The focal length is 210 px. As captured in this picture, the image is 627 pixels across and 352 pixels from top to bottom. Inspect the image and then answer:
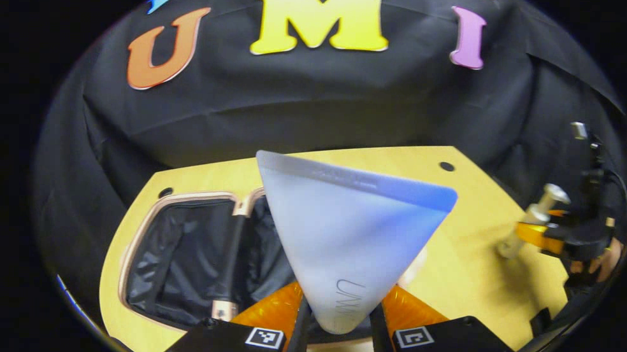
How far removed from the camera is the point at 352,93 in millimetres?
472

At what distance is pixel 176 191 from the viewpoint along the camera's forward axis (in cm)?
46.9

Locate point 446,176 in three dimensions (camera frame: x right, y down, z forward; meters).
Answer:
(0.369, -0.005, 0.475)

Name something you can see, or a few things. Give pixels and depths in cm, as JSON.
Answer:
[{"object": "pale blue tube", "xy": [345, 228], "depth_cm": 5.7}]

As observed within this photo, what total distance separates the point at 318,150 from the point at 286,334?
537mm

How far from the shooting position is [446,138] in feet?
1.87

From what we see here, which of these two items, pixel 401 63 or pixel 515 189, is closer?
pixel 401 63

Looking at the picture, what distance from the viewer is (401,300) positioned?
9.0 centimetres

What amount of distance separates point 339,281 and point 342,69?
1.643 feet

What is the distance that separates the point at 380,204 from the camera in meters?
0.05

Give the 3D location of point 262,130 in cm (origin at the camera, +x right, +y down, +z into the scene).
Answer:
(-13.9, -13.8, 52.2)

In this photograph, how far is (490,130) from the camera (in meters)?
0.53

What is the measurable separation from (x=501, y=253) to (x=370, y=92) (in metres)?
0.54

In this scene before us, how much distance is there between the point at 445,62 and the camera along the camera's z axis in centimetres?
39.9

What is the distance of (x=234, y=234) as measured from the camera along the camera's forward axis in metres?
0.27

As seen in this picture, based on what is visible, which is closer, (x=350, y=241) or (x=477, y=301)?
(x=350, y=241)

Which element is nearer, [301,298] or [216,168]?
[301,298]

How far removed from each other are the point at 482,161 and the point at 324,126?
26.33 inches
